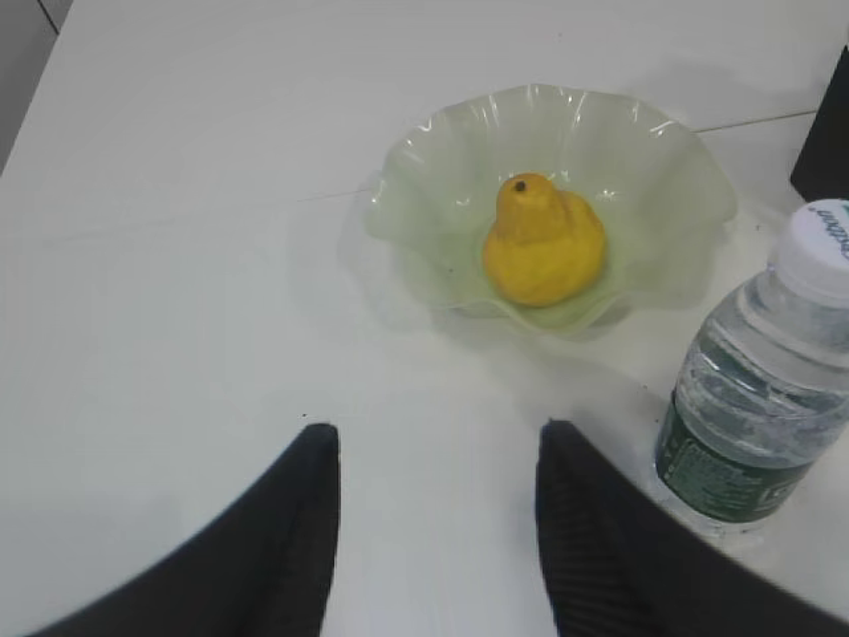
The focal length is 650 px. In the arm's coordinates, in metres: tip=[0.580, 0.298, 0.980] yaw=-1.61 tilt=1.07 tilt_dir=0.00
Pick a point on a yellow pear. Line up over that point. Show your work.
Yellow pear: pixel (544, 248)
Where the gripper would land: below the image
Gap right in the image ≈ 0.053 m
Gap up in the image ≈ 0.205 m
Image right, in the arm's axes = (cos(yaw), sin(yaw)) = (cos(-1.61), sin(-1.61)) = (-0.039, -0.999)
Image up, in the arm's axes = (-sin(yaw), cos(yaw)) = (0.999, -0.039)
Move = gap right × image right + gap up × image up = 0.053 × (-0.039, -0.999) + 0.205 × (0.999, -0.039) = (0.203, -0.061) m
Target = tip + move = (0.580, 0.298) + (0.203, -0.061) = (0.783, 0.237) m
Distance to move = √(0.203² + (-0.061)²) = 0.212 m
Lined up to begin with (within 0.02 m)? 0.212 ≥ 0.02, so no
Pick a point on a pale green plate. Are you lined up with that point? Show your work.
Pale green plate: pixel (650, 178)
Where the gripper would land: below the image
Gap right in the image ≈ 0.134 m
Gap up in the image ≈ 0.291 m
Image right, in the arm's axes = (cos(yaw), sin(yaw)) = (cos(-1.61), sin(-1.61)) = (-0.039, -0.999)
Image up, in the arm's axes = (-sin(yaw), cos(yaw)) = (0.999, -0.039)
Move = gap right × image right + gap up × image up = 0.134 × (-0.039, -0.999) + 0.291 × (0.999, -0.039) = (0.285, -0.145) m
Target = tip + move = (0.580, 0.298) + (0.285, -0.145) = (0.865, 0.153) m
Distance to move = √(0.285² + (-0.145)²) = 0.320 m
Lined up (within 0.02 m)? 0.320 ≥ 0.02, so no
